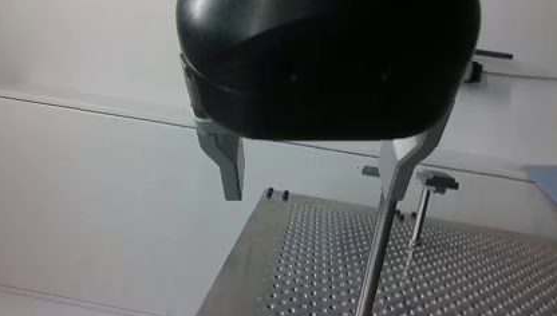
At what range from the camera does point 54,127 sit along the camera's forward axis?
50.66 inches

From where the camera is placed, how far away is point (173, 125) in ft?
4.081

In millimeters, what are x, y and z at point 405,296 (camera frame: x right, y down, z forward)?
(139, 152, 441)

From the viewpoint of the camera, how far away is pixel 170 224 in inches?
51.66

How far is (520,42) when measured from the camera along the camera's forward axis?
4.345ft

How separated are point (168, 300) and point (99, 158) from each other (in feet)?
1.714

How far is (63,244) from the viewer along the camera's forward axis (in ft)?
4.478

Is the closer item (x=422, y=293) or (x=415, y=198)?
(x=422, y=293)

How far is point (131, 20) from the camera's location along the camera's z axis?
1.466 meters

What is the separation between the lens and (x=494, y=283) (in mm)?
512

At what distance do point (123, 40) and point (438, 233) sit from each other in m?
1.275

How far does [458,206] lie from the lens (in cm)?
119.6

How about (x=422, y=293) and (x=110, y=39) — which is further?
(x=110, y=39)

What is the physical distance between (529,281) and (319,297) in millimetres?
317

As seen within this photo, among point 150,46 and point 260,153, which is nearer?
point 260,153

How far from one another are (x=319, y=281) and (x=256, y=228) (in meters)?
0.152

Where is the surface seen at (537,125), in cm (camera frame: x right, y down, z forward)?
(86.8, -11.0, 136.2)

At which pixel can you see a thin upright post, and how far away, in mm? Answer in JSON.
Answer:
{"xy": [376, 264], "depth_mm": 285}
